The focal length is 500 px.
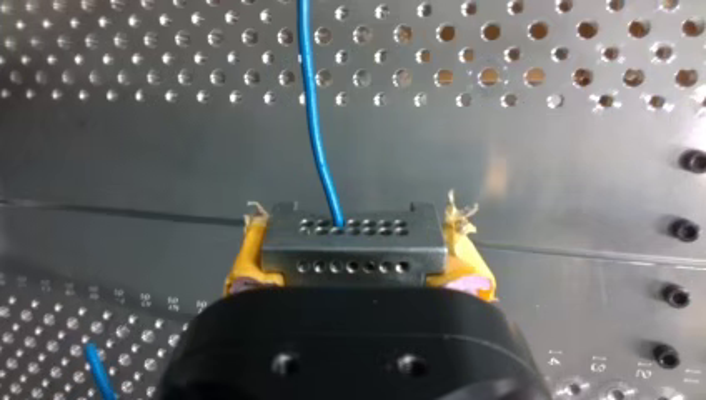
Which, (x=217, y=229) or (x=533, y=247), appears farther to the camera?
(x=217, y=229)

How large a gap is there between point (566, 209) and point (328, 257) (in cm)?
15.9

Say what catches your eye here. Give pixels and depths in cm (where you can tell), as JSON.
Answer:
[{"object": "blue cable", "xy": [313, 109]}, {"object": "grey connector", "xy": [348, 245], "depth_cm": 11.3}]

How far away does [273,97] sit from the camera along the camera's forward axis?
264 millimetres

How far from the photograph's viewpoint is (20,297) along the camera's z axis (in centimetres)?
34.6

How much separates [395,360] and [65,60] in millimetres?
302

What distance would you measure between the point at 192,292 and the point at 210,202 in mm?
59

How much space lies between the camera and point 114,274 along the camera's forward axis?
0.32 m

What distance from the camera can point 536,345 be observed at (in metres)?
0.25

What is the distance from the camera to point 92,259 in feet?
1.05

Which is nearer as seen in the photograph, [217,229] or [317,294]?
[317,294]

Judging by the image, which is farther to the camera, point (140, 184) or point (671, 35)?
point (140, 184)

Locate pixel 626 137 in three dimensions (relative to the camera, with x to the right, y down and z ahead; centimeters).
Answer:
(12.0, -3.0, 21.9)

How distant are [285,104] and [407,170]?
2.86 inches

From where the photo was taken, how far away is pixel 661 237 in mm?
223

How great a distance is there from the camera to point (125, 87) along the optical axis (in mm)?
286

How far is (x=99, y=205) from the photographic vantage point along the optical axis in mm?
310

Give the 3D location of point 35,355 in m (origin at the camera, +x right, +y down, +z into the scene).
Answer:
(-0.223, 0.106, 0.353)
